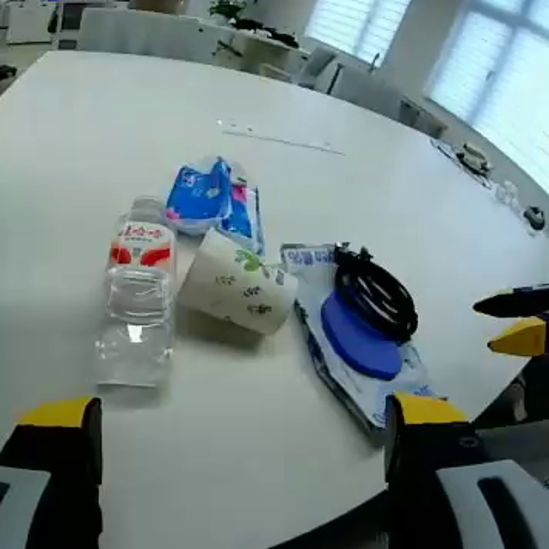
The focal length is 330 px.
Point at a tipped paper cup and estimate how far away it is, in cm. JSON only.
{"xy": [236, 282], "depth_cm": 22.8}
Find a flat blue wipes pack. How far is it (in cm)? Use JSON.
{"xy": [350, 338], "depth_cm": 27.8}
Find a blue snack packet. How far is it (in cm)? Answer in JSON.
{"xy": [212, 198], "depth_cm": 37.1}
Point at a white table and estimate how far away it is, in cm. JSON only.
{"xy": [50, 168], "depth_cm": 33.8}
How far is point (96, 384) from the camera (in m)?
0.193
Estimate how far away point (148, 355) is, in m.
0.206
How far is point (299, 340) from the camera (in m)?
0.276
